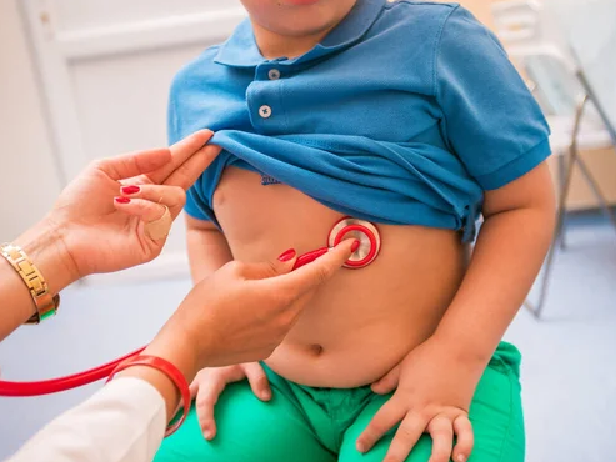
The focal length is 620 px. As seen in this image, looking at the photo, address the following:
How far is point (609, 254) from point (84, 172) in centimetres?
179

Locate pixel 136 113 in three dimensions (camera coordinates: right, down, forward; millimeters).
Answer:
(-609, -421, 2211)

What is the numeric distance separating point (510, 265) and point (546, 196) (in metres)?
0.09

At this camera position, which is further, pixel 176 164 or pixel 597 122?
pixel 597 122

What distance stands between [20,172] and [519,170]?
212cm

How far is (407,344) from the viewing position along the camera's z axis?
0.71 meters

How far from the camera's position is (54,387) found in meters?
0.59

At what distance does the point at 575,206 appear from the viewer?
2376 millimetres

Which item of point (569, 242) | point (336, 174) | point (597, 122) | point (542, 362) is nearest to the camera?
point (336, 174)

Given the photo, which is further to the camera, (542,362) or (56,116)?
(56,116)

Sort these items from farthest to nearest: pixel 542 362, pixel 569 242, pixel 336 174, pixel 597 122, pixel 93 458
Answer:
1. pixel 569 242
2. pixel 597 122
3. pixel 542 362
4. pixel 336 174
5. pixel 93 458

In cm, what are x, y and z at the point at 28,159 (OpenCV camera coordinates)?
(-103, -27, 231)

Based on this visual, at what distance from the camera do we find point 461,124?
655 millimetres

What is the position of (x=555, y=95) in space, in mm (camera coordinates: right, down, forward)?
(791, -434, 1952)

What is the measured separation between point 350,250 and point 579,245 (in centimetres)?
171

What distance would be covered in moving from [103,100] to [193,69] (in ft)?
5.06

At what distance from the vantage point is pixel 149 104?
2202 mm

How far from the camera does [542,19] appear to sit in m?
1.59

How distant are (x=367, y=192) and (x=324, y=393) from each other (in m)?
0.25

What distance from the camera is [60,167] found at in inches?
91.0

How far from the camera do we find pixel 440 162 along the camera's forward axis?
0.68 meters

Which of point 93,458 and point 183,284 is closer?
point 93,458

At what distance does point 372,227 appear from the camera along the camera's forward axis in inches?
26.6
